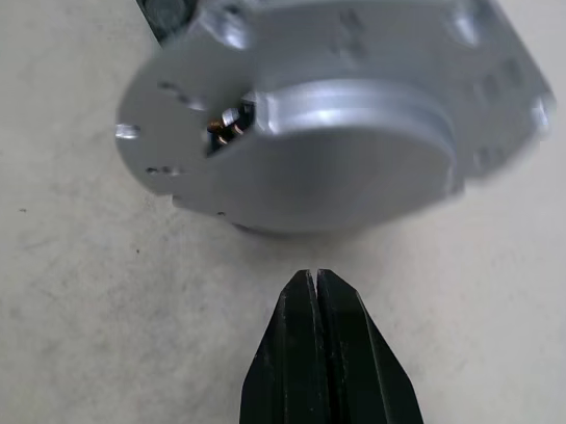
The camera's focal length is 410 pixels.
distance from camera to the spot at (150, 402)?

~122 mm

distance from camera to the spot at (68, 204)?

~134 mm

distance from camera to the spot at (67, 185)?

~136 mm

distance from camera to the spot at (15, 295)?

~120 mm

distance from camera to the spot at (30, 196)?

~131 mm

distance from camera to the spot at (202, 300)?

~133 mm

